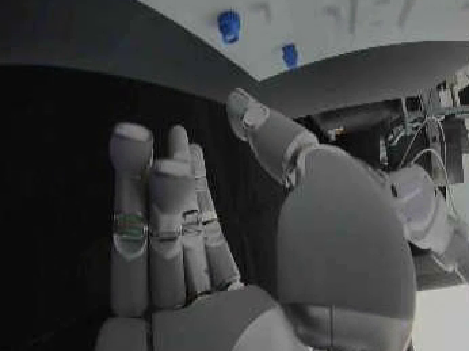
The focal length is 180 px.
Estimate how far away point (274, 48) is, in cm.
21.5
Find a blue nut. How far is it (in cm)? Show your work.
Location: (228, 21)
Endpoints: (228, 11), (228, 42)
Size in the image = 42 - 11 = 31 px
Physical size ≈ 2.5 cm
Depth = focal length × physical size / size in the image = 180 × 2.5 / 31 = 14.5 cm
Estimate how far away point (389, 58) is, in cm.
25.1
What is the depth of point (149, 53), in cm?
18.2
